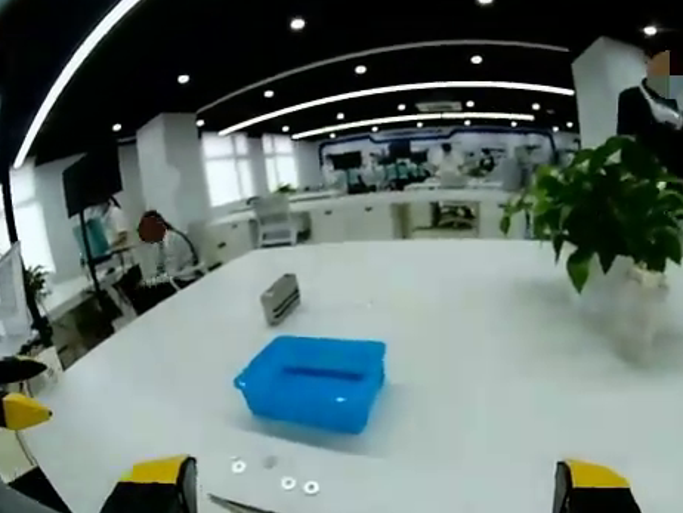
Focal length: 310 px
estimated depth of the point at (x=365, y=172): 222.1 in
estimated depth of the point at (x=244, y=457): 11.1 in
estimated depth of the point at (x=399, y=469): 9.6 in
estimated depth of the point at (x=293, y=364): 17.3 in
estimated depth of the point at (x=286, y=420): 13.2 in
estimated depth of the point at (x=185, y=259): 92.1 in
